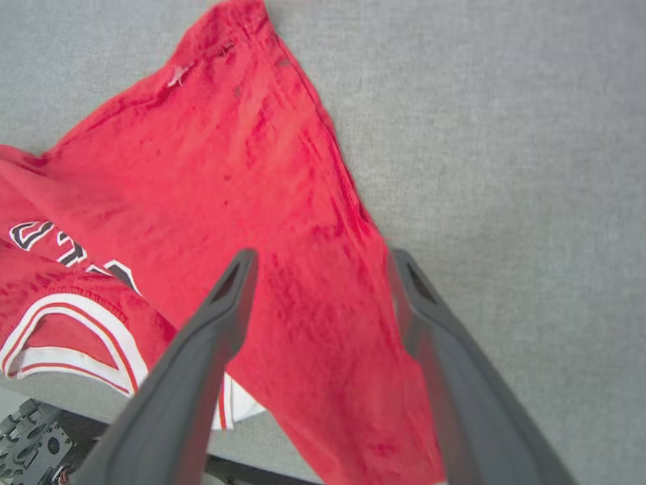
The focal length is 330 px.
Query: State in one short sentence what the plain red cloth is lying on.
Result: The plain red cloth is lying on a grey surface.
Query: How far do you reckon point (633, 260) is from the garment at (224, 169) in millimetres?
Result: 246 millimeters.
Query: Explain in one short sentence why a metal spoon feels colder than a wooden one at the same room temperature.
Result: Metal conducts heat away from your hand faster than wood does.
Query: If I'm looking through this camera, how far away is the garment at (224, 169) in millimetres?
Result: 219 millimeters.
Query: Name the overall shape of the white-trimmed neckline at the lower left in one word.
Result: Curved
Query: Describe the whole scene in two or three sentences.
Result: A plain red cloth and a red sleeveless jersey with white trim and black-and-white lettering lie on a grey, fabric-like surface. Two dark grey gripper fingers reach in from the bottom of the view, over the cloth. Part of a metallic mechanical device with dark parts shows in the lower left corner.
